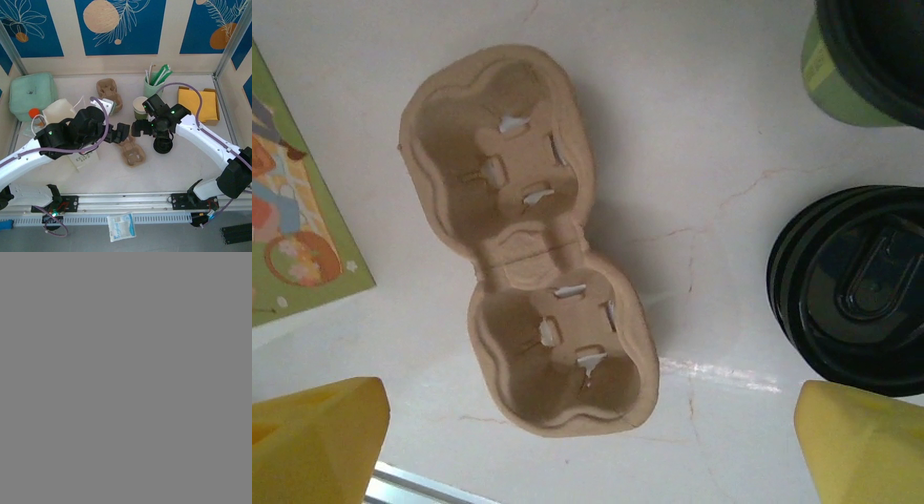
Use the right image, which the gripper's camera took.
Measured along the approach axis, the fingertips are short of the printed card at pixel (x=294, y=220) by 186 millimeters.
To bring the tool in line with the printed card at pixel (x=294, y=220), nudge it left.
